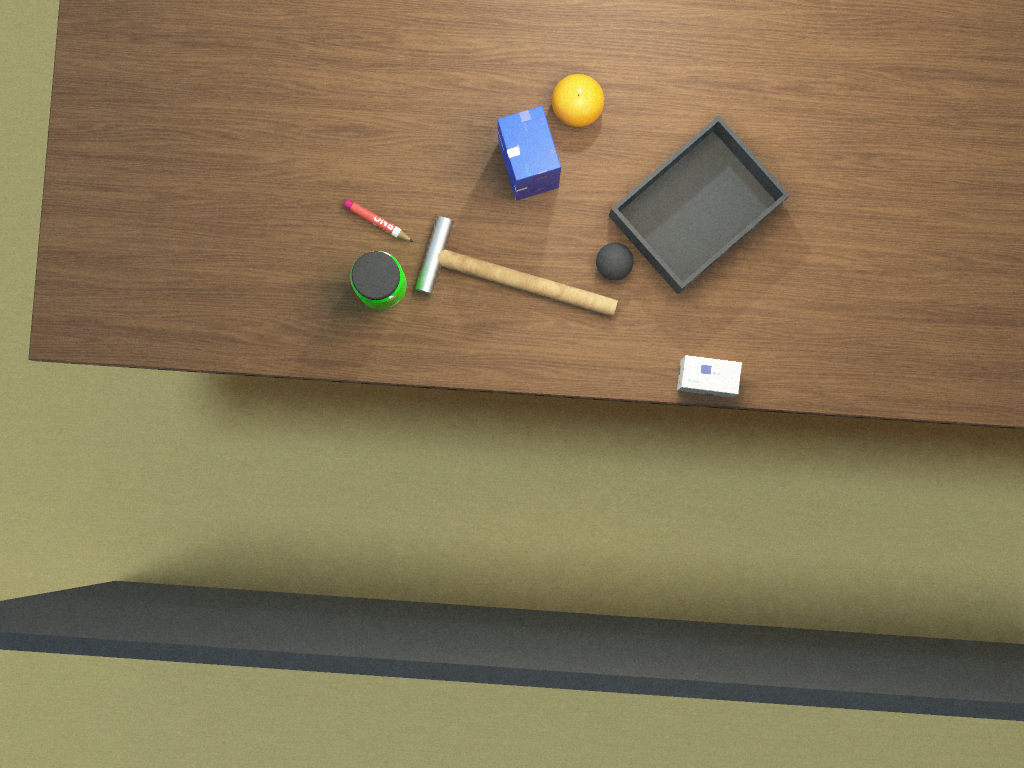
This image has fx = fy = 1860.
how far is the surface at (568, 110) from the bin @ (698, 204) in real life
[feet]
0.8

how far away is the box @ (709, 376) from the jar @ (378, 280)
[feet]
1.6

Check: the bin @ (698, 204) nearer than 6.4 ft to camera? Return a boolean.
false

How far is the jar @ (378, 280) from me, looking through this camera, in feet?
8.4

